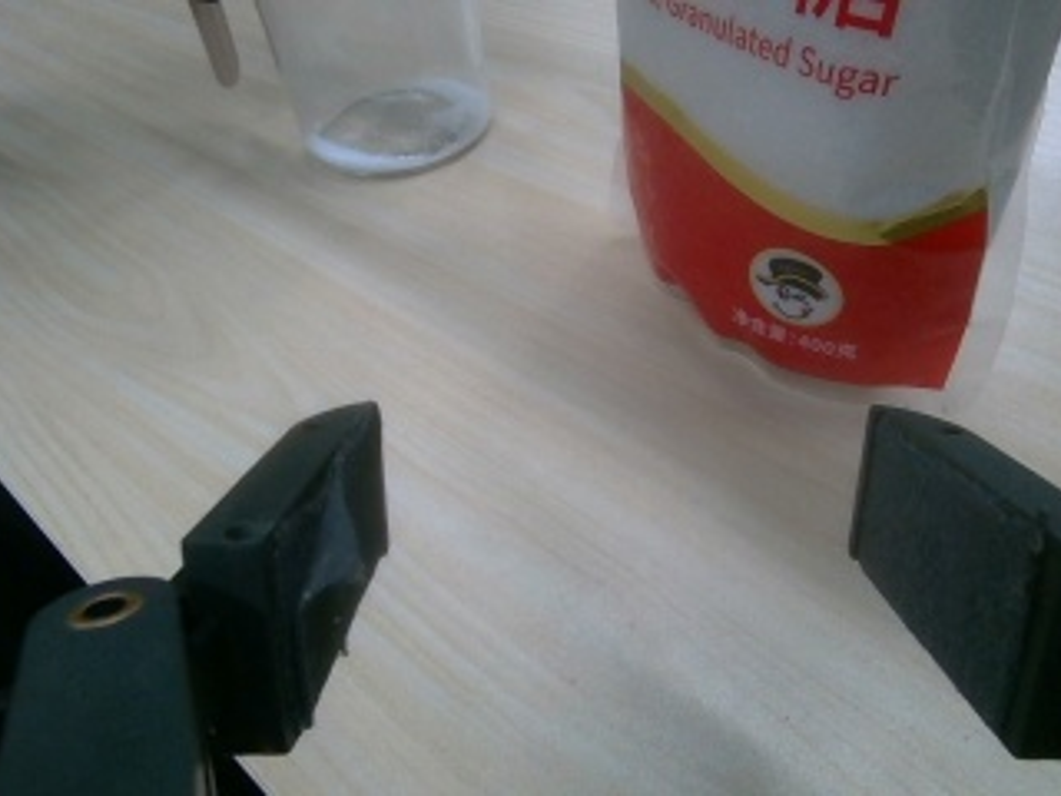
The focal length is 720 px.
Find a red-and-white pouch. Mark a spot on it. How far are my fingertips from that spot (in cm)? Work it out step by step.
Where the fingertips would meet: pixel (609, 440), depth ≈ 11.2 cm
Red-and-white pouch: pixel (820, 184), depth ≈ 14.5 cm
Ahead = object depth - fingertip depth = 14.5 - 11.2 = 3.3 cm
Right of the fingertips ≈ 4.5 cm
Down from the fingertips ≈ -5.0 cm
Distance = √(ahead² + right² + down²) = √(3.3² + 4.5² + (-5.0)²) = 7.5 cm
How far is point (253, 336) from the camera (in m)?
0.232
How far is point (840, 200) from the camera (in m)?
0.145
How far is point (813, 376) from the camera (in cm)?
19.2
